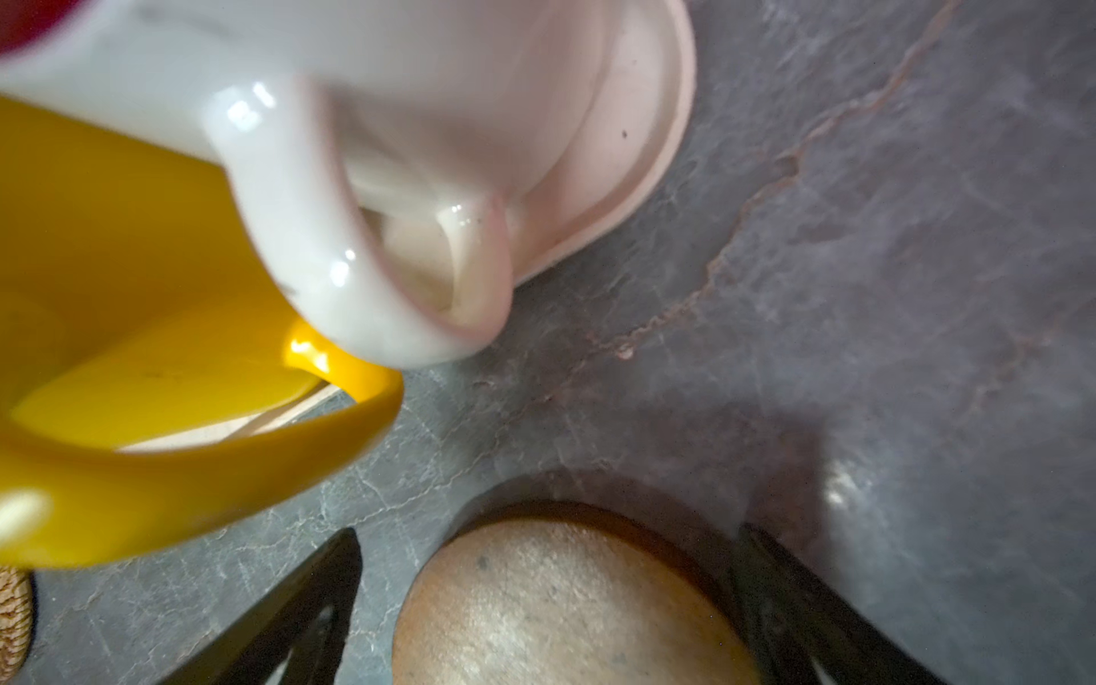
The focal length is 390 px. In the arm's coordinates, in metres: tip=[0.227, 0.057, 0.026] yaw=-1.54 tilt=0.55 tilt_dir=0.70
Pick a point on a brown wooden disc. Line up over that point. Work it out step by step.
Brown wooden disc: at (542, 600)
Where the gripper would land: (546, 536)
Gap right in the picture ≈ -0.002 m
Gap up in the picture ≈ -0.017 m
Picture right, in the arm's axes = (cos(yaw), sin(yaw)) = (cos(-1.54), sin(-1.54)) = (0.031, -1.000)
Picture up, in the arm's axes = (-sin(yaw), cos(yaw)) = (1.000, 0.031)
Move = gap right × picture right + gap up × picture up = -0.002 × (0.031, -1.000) + (-0.017) × (1.000, 0.031) = (-0.017, 0.001) m
Goal = tip + move = (0.227, 0.057) + (-0.017, 0.001) = (0.210, 0.058) m
Distance to move = √((-0.017)² + 0.001²) = 0.017 m
Lined up already (within 0.02 m)? 0.017 < 0.02, so yes
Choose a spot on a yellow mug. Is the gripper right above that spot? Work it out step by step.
Yellow mug: at (154, 338)
Where the gripper would land: (546, 536)
Gap right in the picture ≈ -0.058 m
Gap up in the picture ≈ 0.050 m
Picture right, in the arm's axes = (cos(yaw), sin(yaw)) = (cos(-1.54), sin(-1.54)) = (0.031, -1.000)
Picture up, in the arm's axes = (-sin(yaw), cos(yaw)) = (1.000, 0.031)
Move = gap right × picture right + gap up × picture up = -0.058 × (0.031, -1.000) + 0.050 × (1.000, 0.031) = (0.048, 0.060) m
Goal = tip + move = (0.227, 0.057) + (0.048, 0.060) = (0.275, 0.117) m
Distance to move = √(0.048² + 0.060²) = 0.077 m
Lined up (within 0.02 m)? 0.077 ≥ 0.02, so no
